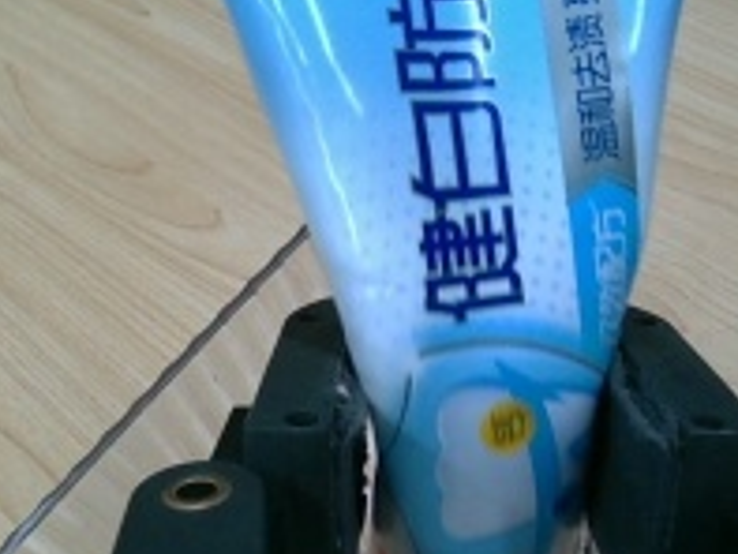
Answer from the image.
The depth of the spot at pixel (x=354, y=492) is 8.1 cm.
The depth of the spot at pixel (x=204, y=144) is 31.0 cm.
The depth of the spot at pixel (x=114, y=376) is 25.3 cm.
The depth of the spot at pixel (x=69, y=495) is 23.1 cm.
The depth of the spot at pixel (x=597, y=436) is 8.9 cm.
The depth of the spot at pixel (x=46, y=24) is 36.7 cm.
